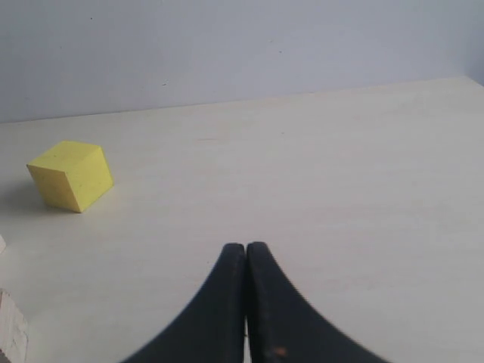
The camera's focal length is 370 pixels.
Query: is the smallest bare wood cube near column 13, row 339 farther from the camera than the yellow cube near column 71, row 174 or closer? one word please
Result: closer
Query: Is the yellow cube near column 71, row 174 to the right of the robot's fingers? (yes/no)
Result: No.
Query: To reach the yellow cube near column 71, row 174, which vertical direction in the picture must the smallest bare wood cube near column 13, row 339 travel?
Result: up
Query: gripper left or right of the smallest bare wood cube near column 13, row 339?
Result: right
